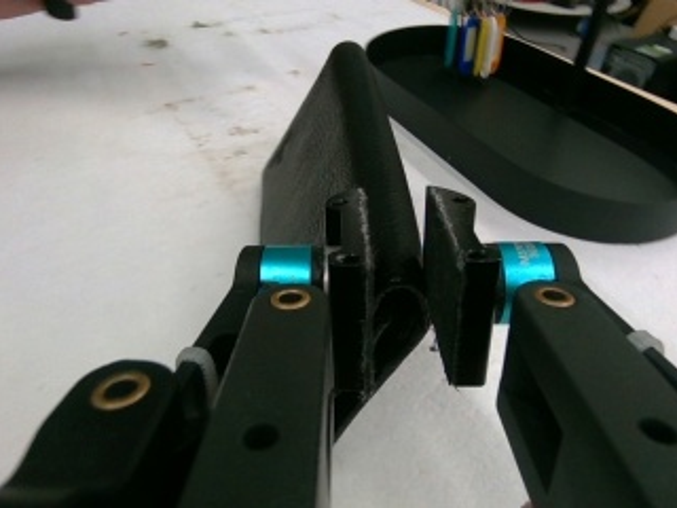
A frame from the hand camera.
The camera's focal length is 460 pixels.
Prompt: depth from camera for the case at (x=352, y=159)
(in m)
Response: 0.161

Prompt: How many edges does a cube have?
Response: A cube has 12 edges.

Prompt: The spot at (x=639, y=87) nearer to the lens than the spot at (x=400, y=405)? Return a boolean.
Response: false

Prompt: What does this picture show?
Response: Two black gripper jaws with bright blue bands are around a black leather-like object on a white surface, with a black oval tray behind it.

Prompt: Depth to the spot at (x=644, y=236), please. (in m)
Response: 0.248

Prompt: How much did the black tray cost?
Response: Can't tell from the photo.

